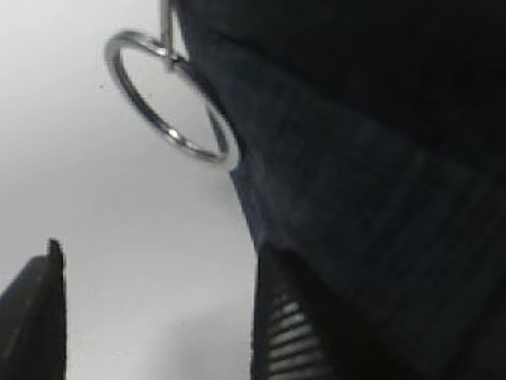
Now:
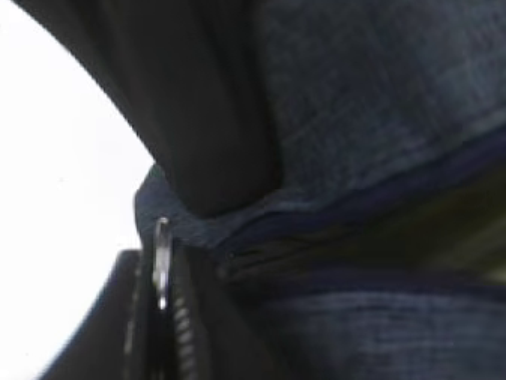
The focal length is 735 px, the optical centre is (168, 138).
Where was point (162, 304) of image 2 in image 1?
on the gripper
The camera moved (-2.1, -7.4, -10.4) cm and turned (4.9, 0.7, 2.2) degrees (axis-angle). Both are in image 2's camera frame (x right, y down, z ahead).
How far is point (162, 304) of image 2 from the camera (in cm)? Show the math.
Same point in image 1: it moves with the camera, so can't triangulate
Estimated depth ≈ 10.4 cm
